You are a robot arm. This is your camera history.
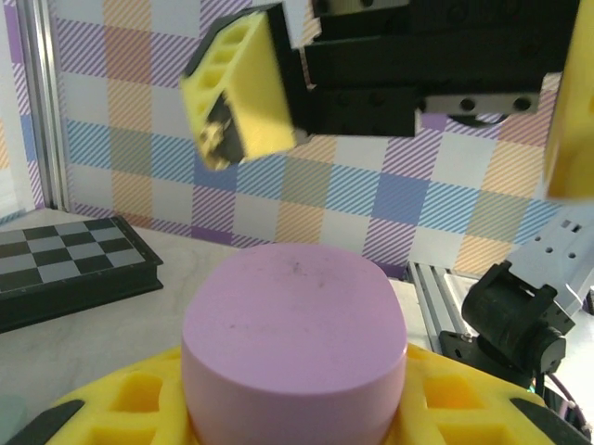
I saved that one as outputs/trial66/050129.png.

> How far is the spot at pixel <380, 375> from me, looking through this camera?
50 millimetres
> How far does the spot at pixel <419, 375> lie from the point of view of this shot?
67 millimetres
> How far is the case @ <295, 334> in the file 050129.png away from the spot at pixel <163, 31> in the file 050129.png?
706 millimetres
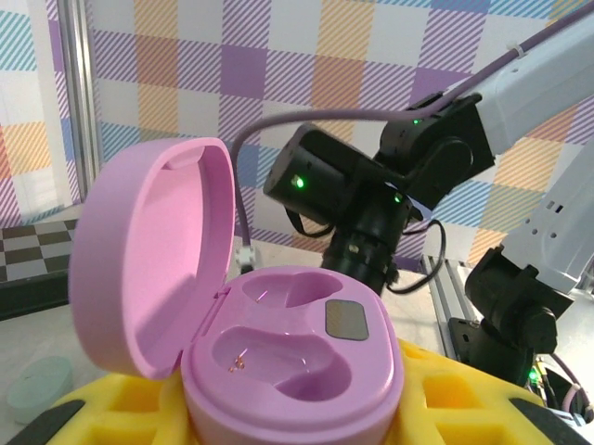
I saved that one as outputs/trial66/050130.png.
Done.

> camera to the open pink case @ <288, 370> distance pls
64 millimetres
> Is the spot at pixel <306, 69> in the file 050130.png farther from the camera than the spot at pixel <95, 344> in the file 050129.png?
yes
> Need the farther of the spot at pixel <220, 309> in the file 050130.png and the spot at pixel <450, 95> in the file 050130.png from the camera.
the spot at pixel <450, 95> in the file 050130.png
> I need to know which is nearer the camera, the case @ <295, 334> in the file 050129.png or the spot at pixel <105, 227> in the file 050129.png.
the case @ <295, 334> in the file 050129.png
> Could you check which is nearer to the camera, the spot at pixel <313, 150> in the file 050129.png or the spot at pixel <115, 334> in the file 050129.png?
the spot at pixel <115, 334> in the file 050129.png
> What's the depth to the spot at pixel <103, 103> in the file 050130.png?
759 millimetres
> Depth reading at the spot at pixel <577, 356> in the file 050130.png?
489 millimetres
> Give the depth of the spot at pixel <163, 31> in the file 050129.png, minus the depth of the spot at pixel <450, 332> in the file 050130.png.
132 millimetres
